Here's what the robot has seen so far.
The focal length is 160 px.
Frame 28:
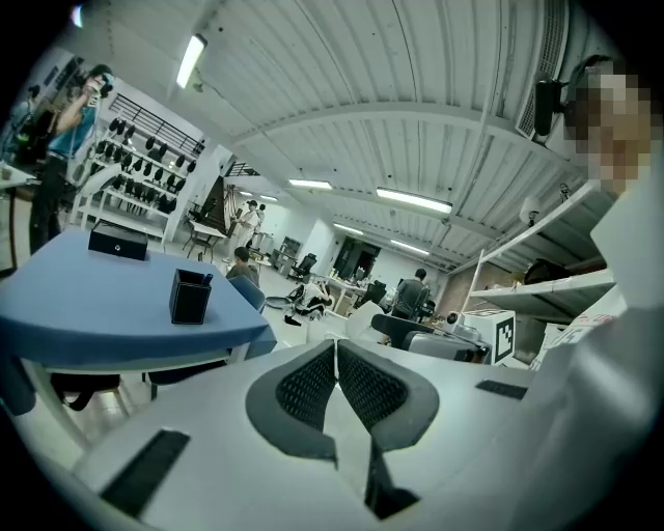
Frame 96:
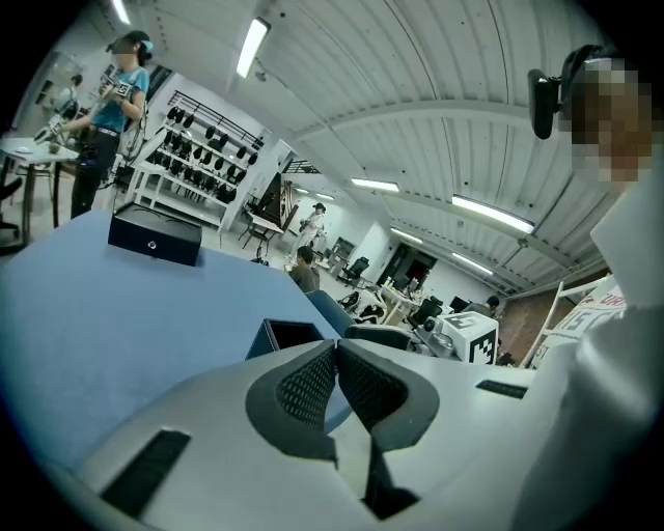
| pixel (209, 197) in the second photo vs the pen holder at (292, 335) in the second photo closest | pen holder at (292, 335) in the second photo |
